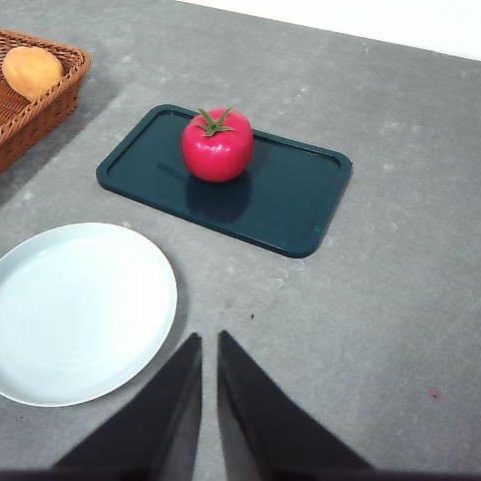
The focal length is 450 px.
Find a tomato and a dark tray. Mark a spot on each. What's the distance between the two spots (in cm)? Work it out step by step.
Tomato: at (217, 135), depth ~ 46.9 cm
Dark tray: at (278, 207), depth ~ 48.6 cm
Gap in the image plane ~ 9.8 cm
Depth gap = 48.6 - 46.9 = 1.7 cm
Distance = sqrt(gap in the image plane**2 + depth gap**2) = sqrt(9.8**2 + 1.7**2) = 9.9 cm
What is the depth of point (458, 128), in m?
0.569
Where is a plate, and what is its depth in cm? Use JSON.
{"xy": [71, 313], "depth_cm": 41.2}
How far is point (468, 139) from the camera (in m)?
0.555
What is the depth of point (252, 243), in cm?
46.1
